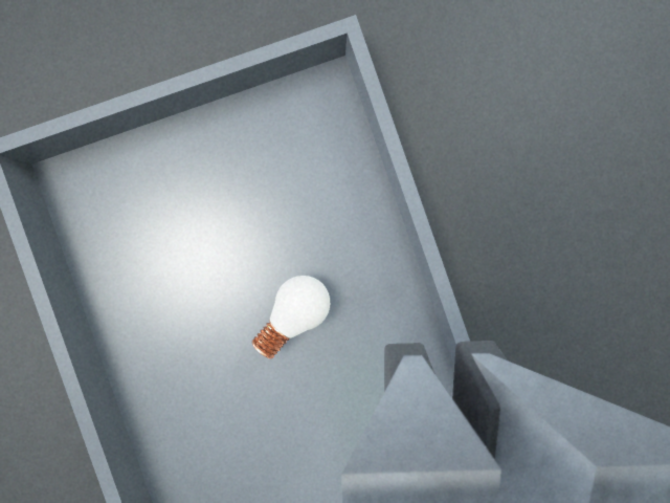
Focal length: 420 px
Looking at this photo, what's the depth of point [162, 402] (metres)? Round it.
Approximately 0.18 metres.

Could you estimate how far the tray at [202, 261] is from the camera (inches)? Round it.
The depth is 7 inches.

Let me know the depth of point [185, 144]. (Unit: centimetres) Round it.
Roughly 18 centimetres.

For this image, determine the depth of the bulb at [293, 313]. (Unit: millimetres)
164 millimetres or so.

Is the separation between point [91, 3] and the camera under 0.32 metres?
yes

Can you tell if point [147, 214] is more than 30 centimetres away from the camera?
no

